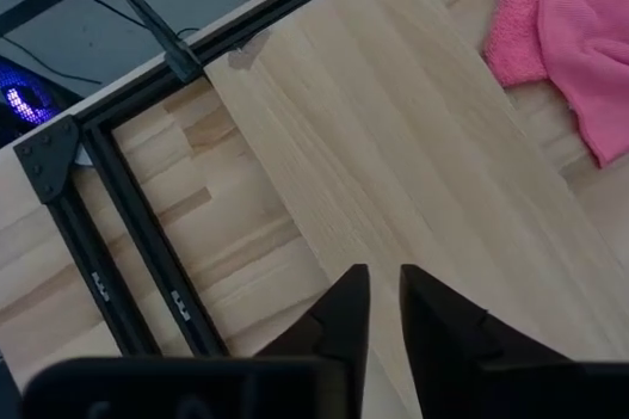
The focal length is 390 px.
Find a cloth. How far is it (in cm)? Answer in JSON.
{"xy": [512, 47], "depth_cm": 33.6}
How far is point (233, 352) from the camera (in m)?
0.344
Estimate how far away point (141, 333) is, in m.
0.337
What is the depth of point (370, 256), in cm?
30.1
